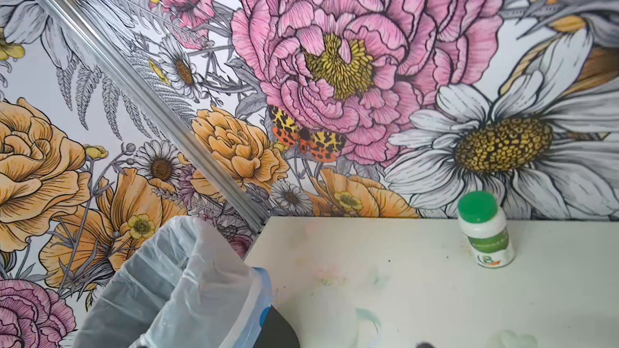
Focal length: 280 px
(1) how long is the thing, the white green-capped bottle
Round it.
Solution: ~4in
